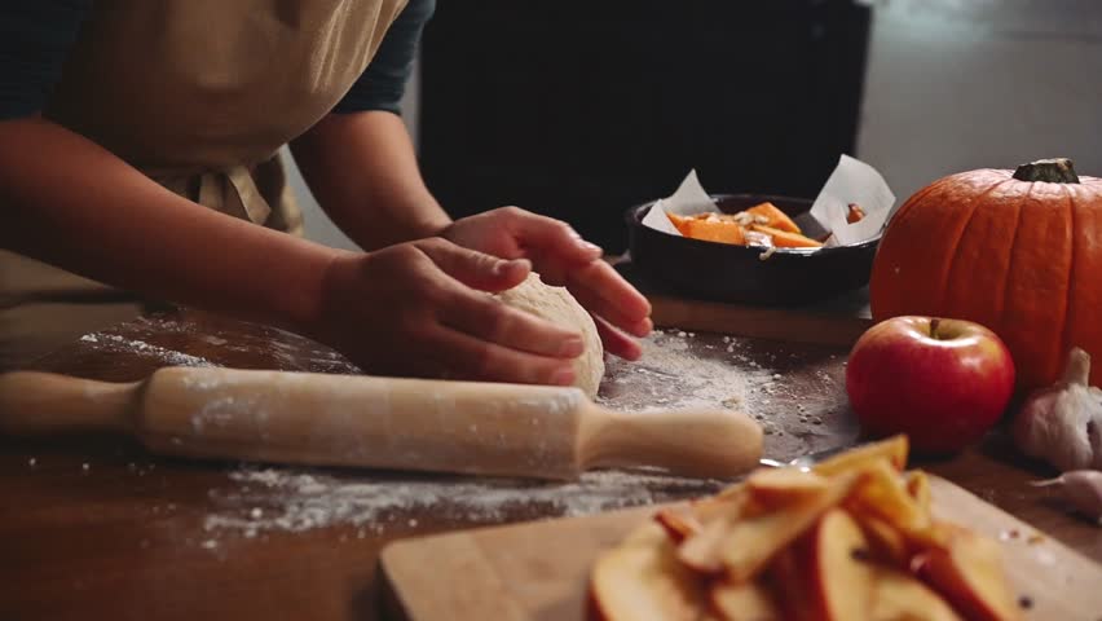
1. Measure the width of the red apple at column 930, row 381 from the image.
0.087m.
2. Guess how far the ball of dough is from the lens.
0.886m.
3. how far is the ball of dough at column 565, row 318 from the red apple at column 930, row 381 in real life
0.205m.
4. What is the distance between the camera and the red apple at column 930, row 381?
0.807m.
